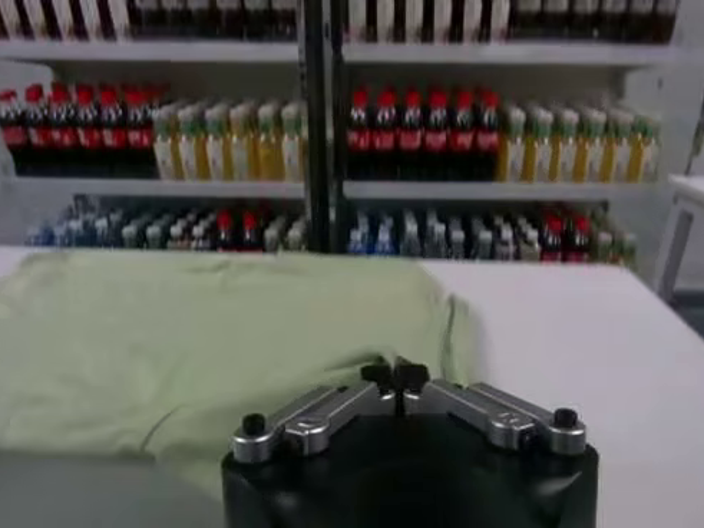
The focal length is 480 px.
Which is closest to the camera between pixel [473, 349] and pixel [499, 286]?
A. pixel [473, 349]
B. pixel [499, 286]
A.

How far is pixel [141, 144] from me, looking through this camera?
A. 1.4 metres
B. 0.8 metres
A.

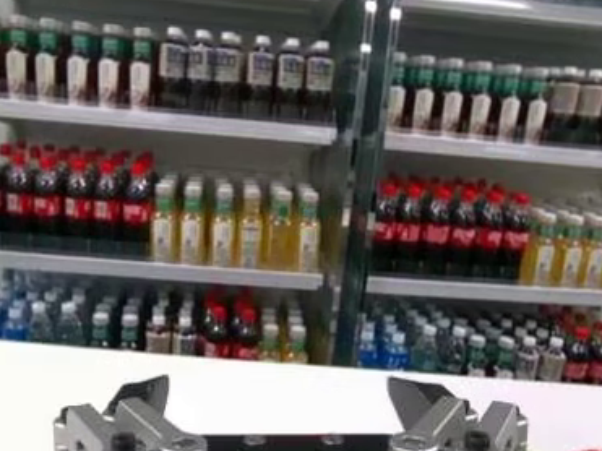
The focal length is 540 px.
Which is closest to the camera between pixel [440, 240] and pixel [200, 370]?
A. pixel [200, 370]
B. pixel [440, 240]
A.

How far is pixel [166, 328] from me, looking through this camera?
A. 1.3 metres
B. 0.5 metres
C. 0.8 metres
A.

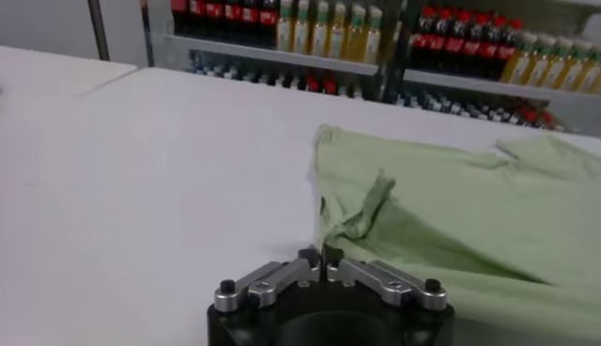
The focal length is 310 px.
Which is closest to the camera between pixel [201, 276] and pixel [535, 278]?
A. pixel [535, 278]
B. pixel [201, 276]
B.

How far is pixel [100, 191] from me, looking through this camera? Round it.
0.3 metres

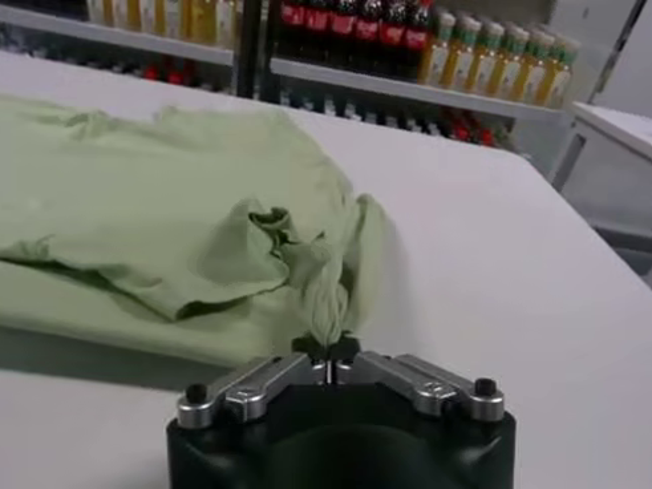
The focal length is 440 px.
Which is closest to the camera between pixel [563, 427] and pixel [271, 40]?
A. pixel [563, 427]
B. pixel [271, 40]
A.

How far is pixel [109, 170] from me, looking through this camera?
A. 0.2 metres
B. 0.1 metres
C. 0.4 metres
C.

